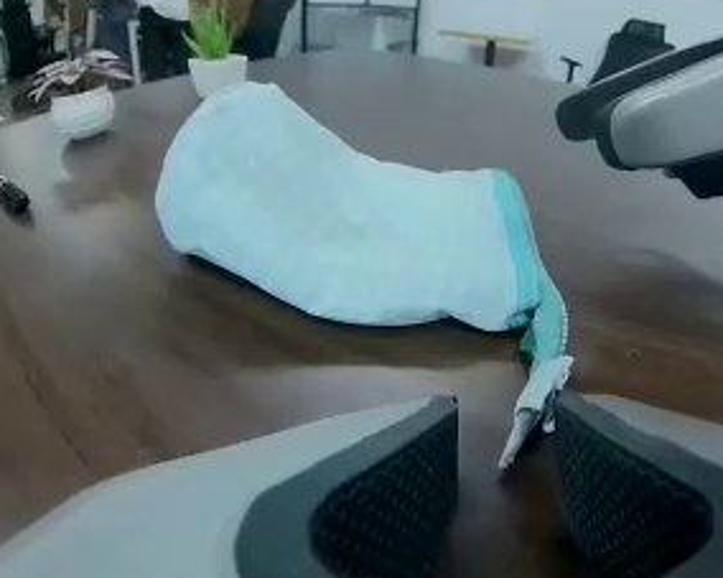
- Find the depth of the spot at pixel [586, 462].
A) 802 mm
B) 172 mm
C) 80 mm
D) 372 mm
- C)
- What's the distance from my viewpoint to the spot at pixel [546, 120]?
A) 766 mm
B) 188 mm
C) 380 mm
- C)
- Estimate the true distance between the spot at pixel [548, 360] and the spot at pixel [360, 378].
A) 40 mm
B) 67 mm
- B)
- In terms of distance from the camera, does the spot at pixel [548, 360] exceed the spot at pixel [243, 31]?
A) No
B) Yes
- A)
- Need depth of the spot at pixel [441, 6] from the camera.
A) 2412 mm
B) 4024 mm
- A)
